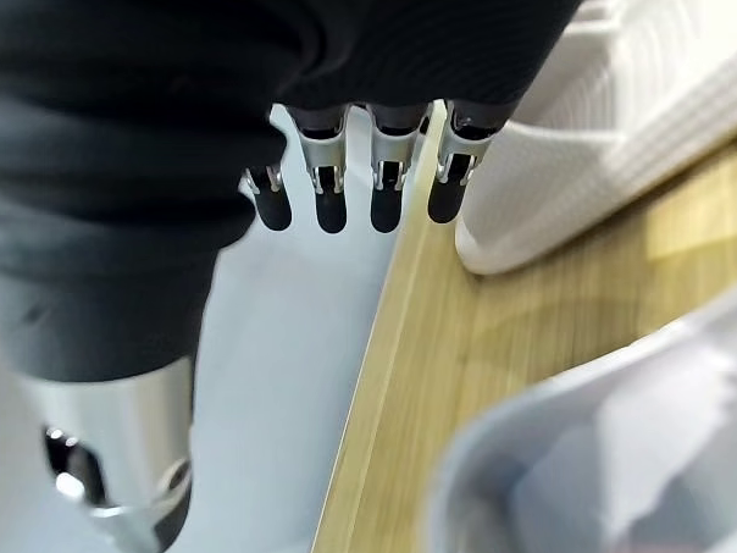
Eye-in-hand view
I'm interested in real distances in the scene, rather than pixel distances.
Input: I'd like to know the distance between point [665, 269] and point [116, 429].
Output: approximately 17.7 cm
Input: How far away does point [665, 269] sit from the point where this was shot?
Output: approximately 14.8 cm
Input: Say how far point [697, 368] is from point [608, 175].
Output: approximately 8.5 cm
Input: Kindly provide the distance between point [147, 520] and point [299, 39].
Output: approximately 8.3 cm
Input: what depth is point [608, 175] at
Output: approximately 16.9 cm
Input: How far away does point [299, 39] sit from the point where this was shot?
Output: approximately 5.2 cm
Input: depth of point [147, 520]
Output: approximately 6.7 cm
